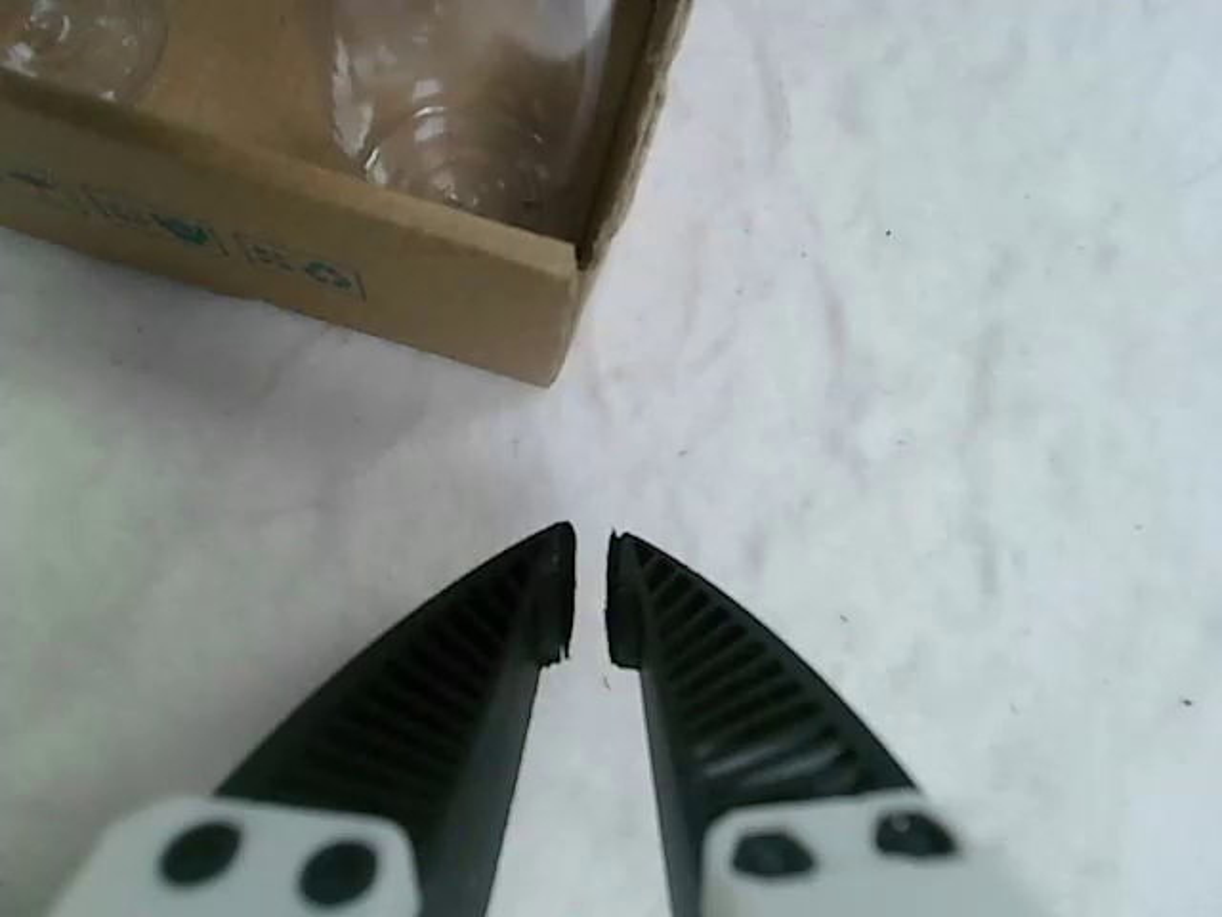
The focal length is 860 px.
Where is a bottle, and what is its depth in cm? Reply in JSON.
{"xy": [464, 100], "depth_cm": 17.6}
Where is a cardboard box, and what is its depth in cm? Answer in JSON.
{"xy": [214, 186], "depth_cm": 10.9}
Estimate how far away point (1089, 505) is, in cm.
17.6
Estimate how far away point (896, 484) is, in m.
0.171
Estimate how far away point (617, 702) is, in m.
0.154
